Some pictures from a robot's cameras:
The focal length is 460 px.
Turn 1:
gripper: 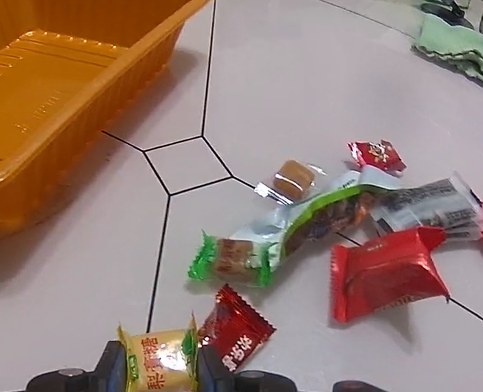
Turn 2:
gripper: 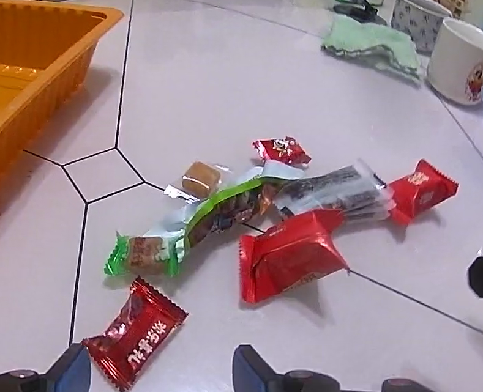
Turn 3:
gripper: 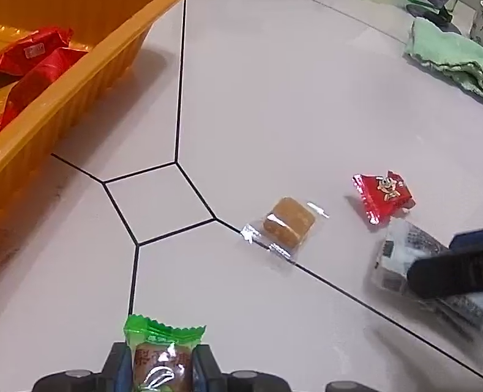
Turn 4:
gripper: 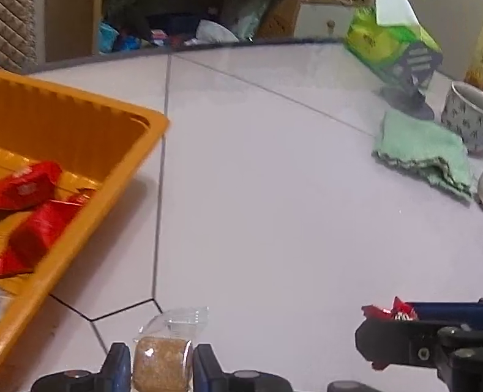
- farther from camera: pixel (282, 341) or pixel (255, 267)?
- Pixel (255, 267).
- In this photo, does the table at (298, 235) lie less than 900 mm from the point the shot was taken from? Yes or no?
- Yes.
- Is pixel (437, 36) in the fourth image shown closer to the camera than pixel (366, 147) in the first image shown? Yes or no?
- No.
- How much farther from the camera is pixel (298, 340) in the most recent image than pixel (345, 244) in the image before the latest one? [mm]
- 46 mm.
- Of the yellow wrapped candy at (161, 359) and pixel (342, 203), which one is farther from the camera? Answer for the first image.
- Pixel (342, 203).
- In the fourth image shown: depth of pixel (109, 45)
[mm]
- 1030 mm.
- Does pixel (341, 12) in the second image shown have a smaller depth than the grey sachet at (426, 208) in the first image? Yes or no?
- No.
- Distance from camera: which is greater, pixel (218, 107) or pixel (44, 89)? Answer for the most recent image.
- Pixel (218, 107).
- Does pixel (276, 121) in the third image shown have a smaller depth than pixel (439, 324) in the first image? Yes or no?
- No.
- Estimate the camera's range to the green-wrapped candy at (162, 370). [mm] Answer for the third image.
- 135 mm.
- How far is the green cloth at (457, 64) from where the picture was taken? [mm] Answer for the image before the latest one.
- 428 mm.
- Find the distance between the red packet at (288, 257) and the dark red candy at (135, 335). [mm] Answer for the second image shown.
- 93 mm.
